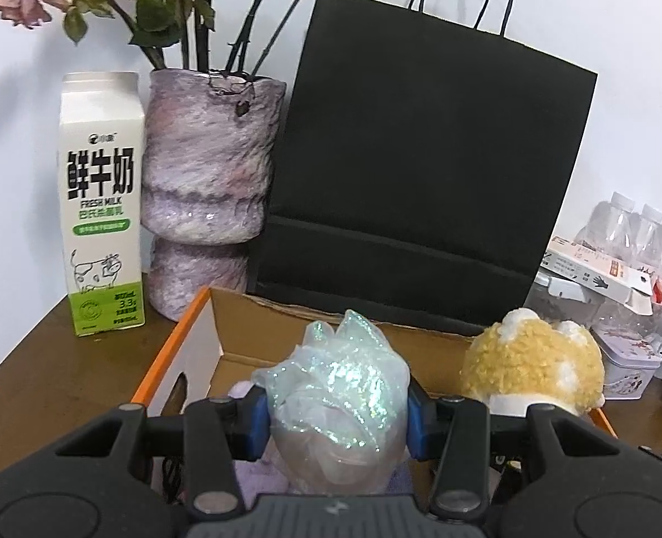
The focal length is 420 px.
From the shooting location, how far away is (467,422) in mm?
89

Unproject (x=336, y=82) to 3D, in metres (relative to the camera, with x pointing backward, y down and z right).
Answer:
(-0.311, -0.150, 0.004)

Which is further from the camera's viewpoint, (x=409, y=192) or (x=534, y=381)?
(x=409, y=192)

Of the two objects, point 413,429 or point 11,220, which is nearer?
point 413,429

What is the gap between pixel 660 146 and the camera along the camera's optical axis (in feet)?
1.338

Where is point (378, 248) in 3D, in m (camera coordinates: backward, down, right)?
(-0.363, -0.018, 0.041)

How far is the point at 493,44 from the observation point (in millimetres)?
287

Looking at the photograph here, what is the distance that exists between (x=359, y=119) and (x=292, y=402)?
0.857ft

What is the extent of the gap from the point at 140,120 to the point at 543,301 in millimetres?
423

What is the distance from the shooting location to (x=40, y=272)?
0.505 meters

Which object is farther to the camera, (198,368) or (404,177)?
(404,177)

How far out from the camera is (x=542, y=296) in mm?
395

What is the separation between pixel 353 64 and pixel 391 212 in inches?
5.11

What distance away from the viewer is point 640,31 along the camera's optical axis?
1.140 ft

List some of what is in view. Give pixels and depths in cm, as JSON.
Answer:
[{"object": "black paper bag", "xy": [424, 159], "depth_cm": 33.0}, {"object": "milk carton", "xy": [102, 203], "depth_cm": 30.3}, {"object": "open cardboard box", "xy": [207, 336], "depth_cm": 32.4}]

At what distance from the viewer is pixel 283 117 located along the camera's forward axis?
0.350 metres

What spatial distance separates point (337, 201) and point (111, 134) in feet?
0.649

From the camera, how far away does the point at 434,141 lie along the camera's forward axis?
32.4 centimetres
